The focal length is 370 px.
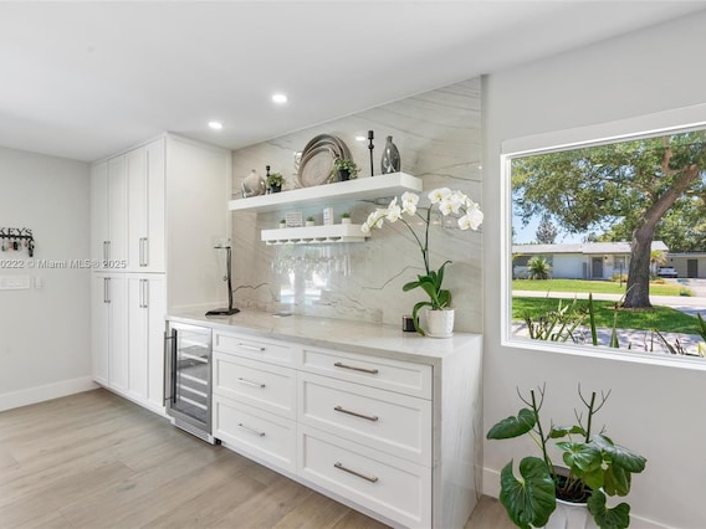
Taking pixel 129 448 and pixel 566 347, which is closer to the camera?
pixel 566 347

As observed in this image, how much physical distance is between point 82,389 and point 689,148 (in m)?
5.29

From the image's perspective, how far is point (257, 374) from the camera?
2.34 metres

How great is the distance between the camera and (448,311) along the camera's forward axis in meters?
2.01

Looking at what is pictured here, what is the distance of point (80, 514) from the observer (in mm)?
1989

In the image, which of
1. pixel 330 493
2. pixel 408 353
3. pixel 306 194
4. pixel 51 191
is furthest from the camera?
pixel 51 191

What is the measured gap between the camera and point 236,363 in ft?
8.11

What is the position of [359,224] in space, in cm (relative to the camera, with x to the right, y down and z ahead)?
(5, -29, 265)

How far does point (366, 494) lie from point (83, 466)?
6.33ft

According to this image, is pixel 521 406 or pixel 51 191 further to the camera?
pixel 51 191

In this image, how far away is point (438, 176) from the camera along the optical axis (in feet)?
7.52

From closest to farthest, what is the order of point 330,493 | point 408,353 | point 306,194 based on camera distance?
point 408,353 < point 330,493 < point 306,194

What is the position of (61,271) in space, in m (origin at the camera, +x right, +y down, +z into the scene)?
(-3.00, 0.07, 3.88)

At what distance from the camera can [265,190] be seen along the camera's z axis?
3089 millimetres

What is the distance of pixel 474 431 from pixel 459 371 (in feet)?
1.46

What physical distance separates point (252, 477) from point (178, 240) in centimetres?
194

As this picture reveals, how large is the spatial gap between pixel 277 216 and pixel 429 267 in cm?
151

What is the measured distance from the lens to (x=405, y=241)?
2.42 metres

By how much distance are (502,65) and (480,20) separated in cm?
45

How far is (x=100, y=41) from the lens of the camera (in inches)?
72.3

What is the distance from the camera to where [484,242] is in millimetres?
2117

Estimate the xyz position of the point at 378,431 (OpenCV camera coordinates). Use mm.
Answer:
(129, 828, 1814)

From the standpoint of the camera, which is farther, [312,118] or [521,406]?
[312,118]
